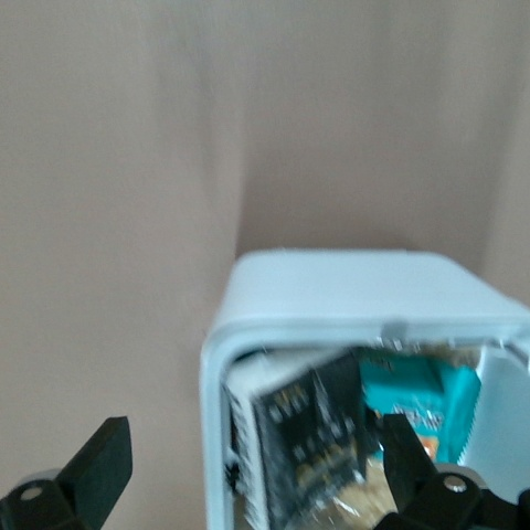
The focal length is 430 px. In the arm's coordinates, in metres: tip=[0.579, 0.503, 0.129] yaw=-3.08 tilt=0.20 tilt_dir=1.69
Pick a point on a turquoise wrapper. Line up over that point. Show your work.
Turquoise wrapper: at (421, 403)
Going straight down, the gripper lands at: (257, 422)
Error right in the image ≈ 0.071 m
Error up in the image ≈ -0.008 m (measured in the arm's xy plane; from this camera angle, the point appears above the landing spot)
Image right, in the arm's axes = (cos(yaw), sin(yaw)) = (cos(-3.08), sin(-3.08)) = (-0.998, -0.062)
Image up, in the arm's axes = (-sin(yaw), cos(yaw)) = (0.062, -0.998)
Move = error right · image right + error up · image up = 0.071 · (-0.998, -0.062) + (-0.008) · (0.062, -0.998) = (-0.071, 0.004) m
New position = tip + move = (0.579, 0.503) + (-0.071, 0.004) = (0.508, 0.507) m
Length of the move = √((-0.071)² + 0.004²) = 0.071 m
Lined up before moving (within 0.02 m)? 0.071 ≥ 0.02, so no
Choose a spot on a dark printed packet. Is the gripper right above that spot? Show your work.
Dark printed packet: at (305, 442)
Going straight down, the gripper lands at: (257, 422)
Error right in the image ≈ 0.018 m
Error up in the image ≈ -0.009 m
Image right, in the arm's axes = (cos(yaw), sin(yaw)) = (cos(-3.08), sin(-3.08)) = (-0.998, -0.062)
Image up, in the arm's axes = (-sin(yaw), cos(yaw)) = (0.062, -0.998)
Move = error right · image right + error up · image up = 0.018 · (-0.998, -0.062) + (-0.009) · (0.062, -0.998) = (-0.019, 0.008) m
New position = tip + move = (0.579, 0.503) + (-0.019, 0.008) = (0.560, 0.511) m
Length of the move = √((-0.019)² + 0.008²) = 0.021 m
Lined up (within 0.02 m)? 0.021 ≥ 0.02, so no
